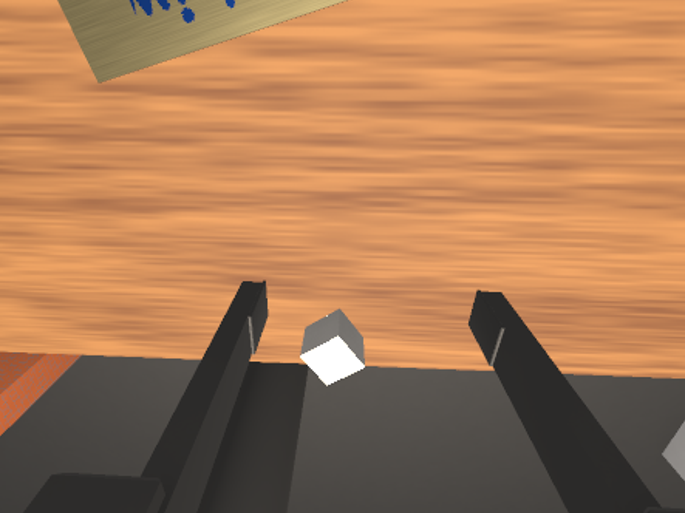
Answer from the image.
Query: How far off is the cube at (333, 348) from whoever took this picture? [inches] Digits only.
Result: 7.0
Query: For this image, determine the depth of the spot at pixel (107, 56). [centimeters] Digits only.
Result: 14.2
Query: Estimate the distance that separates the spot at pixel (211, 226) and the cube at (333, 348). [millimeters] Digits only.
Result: 89
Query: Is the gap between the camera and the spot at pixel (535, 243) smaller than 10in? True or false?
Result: true
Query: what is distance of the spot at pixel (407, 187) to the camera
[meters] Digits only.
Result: 0.165
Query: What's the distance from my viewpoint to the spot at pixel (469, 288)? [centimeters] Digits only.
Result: 18.8
